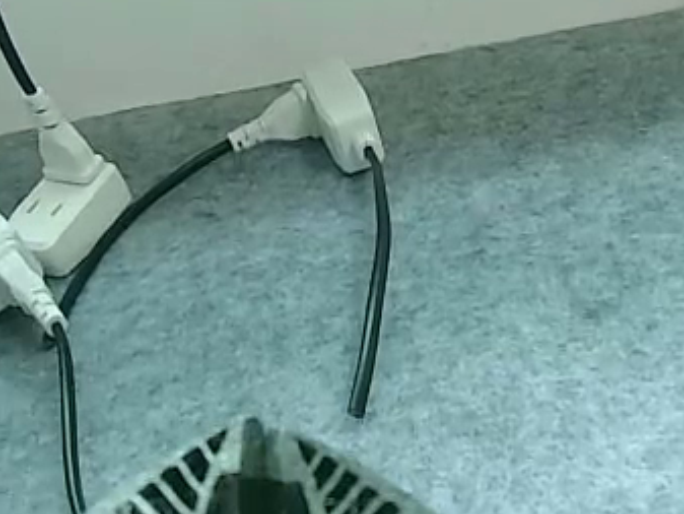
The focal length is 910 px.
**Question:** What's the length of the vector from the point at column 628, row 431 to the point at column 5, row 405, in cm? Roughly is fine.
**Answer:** Approx. 19 centimetres

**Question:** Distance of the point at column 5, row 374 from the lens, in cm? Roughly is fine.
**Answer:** Approx. 31 centimetres

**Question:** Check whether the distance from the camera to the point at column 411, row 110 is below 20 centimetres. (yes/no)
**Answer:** No

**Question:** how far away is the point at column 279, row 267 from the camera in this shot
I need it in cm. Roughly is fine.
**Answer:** Approx. 33 centimetres

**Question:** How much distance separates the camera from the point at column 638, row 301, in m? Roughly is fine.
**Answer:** Approx. 0.29 metres

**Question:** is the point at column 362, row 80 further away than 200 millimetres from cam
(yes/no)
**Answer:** Yes

